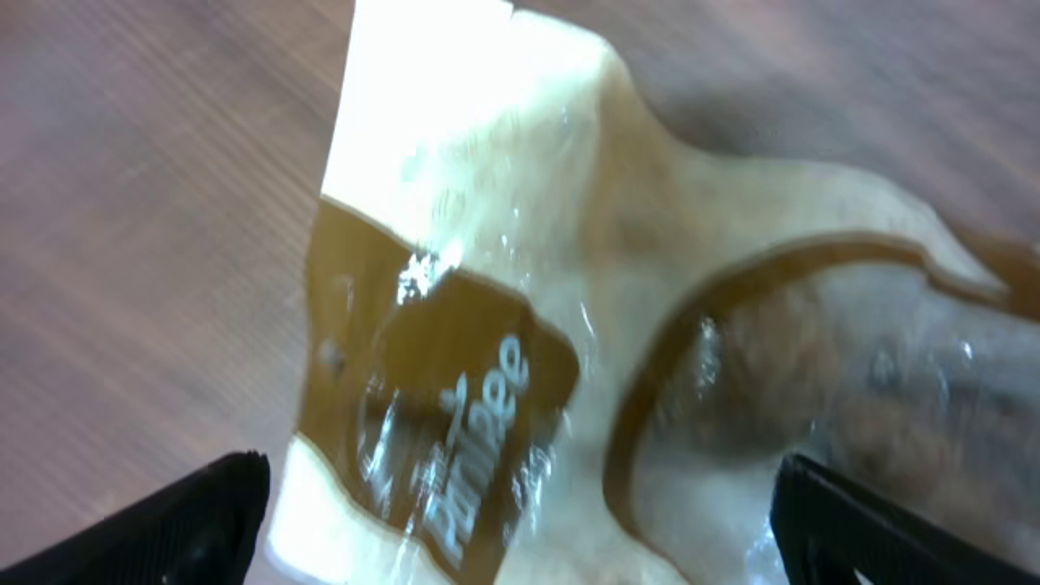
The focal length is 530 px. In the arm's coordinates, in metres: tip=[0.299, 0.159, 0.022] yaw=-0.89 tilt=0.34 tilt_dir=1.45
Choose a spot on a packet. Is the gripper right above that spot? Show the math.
Packet: at (486, 325)
Going straight down, the gripper lands at: (543, 421)
Error right in the picture ≈ -0.014 m
Error up in the picture ≈ 0.021 m
Picture right, in the arm's axes = (cos(yaw), sin(yaw)) = (cos(-0.89), sin(-0.89)) = (0.629, -0.777)
Picture up, in the arm's axes = (-sin(yaw), cos(yaw)) = (0.777, 0.629)
Move = error right · picture right + error up · picture up = -0.014 · (0.629, -0.777) + 0.021 · (0.777, 0.629) = (0.008, 0.024) m
New position = tip + move = (0.299, 0.159) + (0.008, 0.024) = (0.307, 0.183) m
Distance to move = √(0.008² + 0.024²) = 0.025 m
Lined up (within 0.02 m)? 0.025 ≥ 0.02, so no
